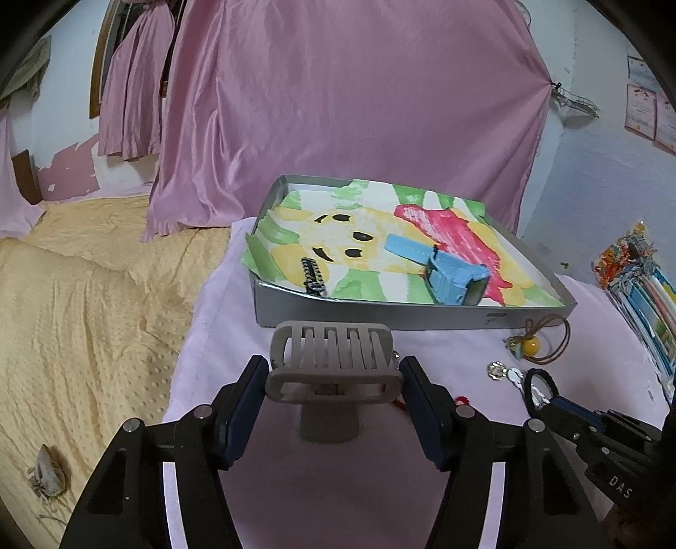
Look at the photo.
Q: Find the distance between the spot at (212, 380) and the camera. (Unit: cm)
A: 13.0 cm.
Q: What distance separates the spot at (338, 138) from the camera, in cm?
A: 80.6 cm.
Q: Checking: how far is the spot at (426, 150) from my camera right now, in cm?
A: 85.1 cm.
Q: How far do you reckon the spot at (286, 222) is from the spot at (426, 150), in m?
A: 0.855 m.
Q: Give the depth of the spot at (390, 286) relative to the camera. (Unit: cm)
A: 21.9 cm.
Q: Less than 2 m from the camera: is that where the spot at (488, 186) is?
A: Yes.
